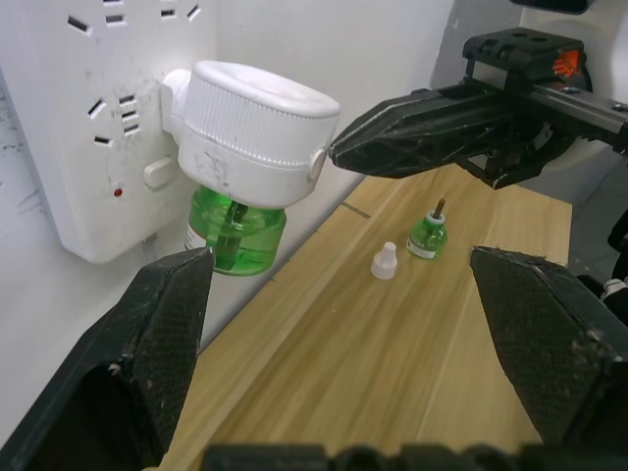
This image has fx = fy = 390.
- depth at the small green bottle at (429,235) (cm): 44
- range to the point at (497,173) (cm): 16
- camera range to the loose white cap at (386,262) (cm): 42
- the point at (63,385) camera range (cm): 6
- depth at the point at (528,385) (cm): 8
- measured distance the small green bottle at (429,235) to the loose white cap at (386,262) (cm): 6
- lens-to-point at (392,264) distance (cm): 42
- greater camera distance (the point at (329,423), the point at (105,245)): point at (329,423)
